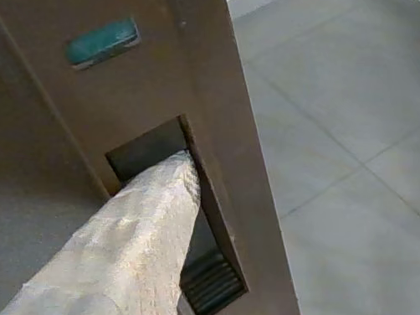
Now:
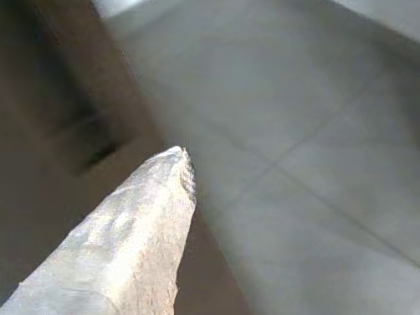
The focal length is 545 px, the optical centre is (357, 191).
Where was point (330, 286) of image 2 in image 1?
[407, 289]
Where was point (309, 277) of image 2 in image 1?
[386, 278]
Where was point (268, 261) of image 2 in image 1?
[348, 256]
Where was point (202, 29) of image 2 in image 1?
[307, 24]
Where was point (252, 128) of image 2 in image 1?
[345, 125]
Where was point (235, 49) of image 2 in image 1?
[337, 46]
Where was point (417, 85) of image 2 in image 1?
out of view
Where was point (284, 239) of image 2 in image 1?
[366, 237]
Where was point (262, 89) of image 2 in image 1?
[359, 88]
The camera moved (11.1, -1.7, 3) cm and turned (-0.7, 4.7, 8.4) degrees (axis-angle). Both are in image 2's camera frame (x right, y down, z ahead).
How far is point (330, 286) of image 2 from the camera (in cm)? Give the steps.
In image 1: (407, 289)
Lens distortion: small
Corrected for the turn = (407, 289) rotated by (0.7, -4.7, -8.4) degrees = (375, 277)
Shift in x = 375 − 330 = 45 px
Pixels from centre = 375 − 357 = 18 px
Depth = (focal length × move right − pixels from centre × move ahead) / shift = (545 × 11.1 − 18 × 3) / 45 = (6049.5 − 54) / 45 = 5995.5 / 45 = 133.2 cm
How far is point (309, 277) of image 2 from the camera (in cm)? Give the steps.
In image 1: (386, 278)
Lens distortion: small
Corrected for the turn = (386, 278) rotated by (0.7, -4.7, -8.4) degrees = (353, 269)
Shift in x = 353 − 309 = 44 px
Pixels from centre = 353 − 357 = -4 px
Depth = (focal length × move right − pixels from centre × move ahead) / shift = (545 × 11.1 − (-4) × 3) / 44 = (6049.5 − (-12)) / 44 = 6061.5 / 44 = 137.8 cm
